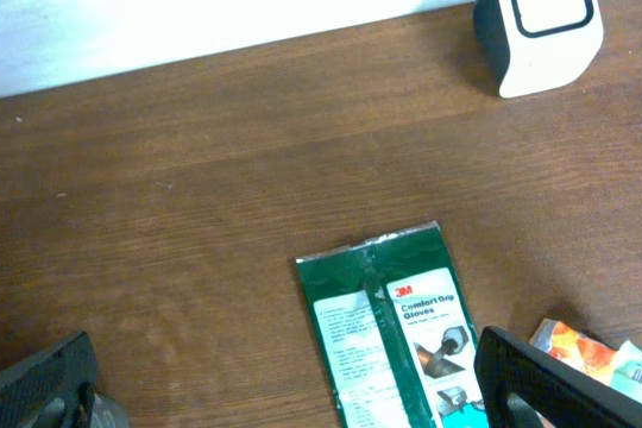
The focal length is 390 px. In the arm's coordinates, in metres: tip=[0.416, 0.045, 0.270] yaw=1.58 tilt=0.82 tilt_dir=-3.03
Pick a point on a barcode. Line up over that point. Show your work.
Barcode: pixel (641, 376)
Going straight down, the gripper lands at: (318, 355)
Error right in the picture ≈ 0.256 m
Error up in the picture ≈ -0.014 m
Picture right, in the arm's axes = (cos(yaw), sin(yaw)) = (cos(1.58), sin(1.58)) = (-0.009, 1.000)
Picture up, in the arm's axes = (-sin(yaw), cos(yaw)) = (-1.000, -0.009)
Move = error right × picture right + error up × picture up = 0.256 × (-0.009, 1.000) + (-0.014) × (-1.000, -0.009) = (0.012, 0.256) m
Goal = tip + move = (0.416, 0.045) + (0.012, 0.256) = (0.428, 0.301) m
Distance to move = √(0.012² + 0.256²) = 0.256 m
Lined up already (within 0.02 m)? 0.256 ≥ 0.02, so no
